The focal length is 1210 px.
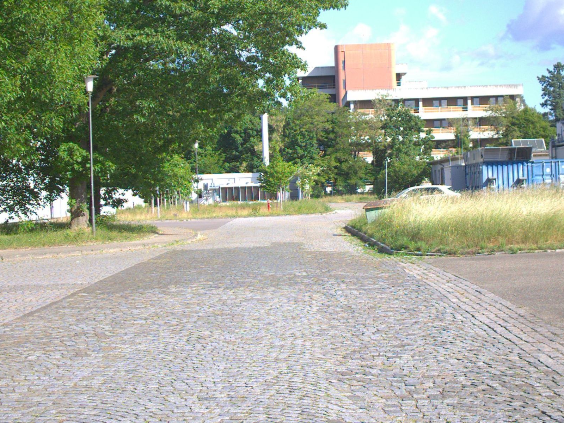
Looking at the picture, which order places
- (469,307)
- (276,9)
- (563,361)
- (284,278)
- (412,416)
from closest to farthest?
(412,416)
(563,361)
(469,307)
(284,278)
(276,9)

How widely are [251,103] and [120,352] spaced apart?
3521cm

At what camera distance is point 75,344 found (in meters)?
12.3

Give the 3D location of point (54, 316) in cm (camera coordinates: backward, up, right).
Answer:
(-1542, -134, -291)

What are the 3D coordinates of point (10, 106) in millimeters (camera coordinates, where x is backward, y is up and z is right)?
(-29792, 2584, -6709)

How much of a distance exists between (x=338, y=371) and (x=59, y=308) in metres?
7.11

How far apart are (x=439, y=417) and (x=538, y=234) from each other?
19.7 metres

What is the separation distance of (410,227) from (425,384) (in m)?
24.4

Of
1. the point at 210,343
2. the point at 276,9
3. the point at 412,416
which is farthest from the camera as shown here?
the point at 276,9

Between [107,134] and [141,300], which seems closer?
[141,300]

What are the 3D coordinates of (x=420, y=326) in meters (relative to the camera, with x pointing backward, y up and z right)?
(-13.59, -1.28, 1.55)

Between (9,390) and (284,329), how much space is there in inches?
183

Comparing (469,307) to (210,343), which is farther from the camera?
(469,307)

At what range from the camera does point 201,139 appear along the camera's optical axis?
47321 millimetres

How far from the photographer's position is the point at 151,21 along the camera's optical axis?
4409 centimetres

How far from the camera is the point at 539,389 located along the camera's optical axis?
30.1 ft

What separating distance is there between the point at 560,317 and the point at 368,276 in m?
7.96

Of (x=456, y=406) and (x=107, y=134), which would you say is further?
(x=107, y=134)

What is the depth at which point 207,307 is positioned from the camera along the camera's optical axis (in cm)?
1598

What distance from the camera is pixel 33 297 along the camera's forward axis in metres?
18.6

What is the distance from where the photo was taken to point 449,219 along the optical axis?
1158 inches

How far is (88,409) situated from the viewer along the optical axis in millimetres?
8684

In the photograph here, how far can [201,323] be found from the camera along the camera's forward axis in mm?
14103
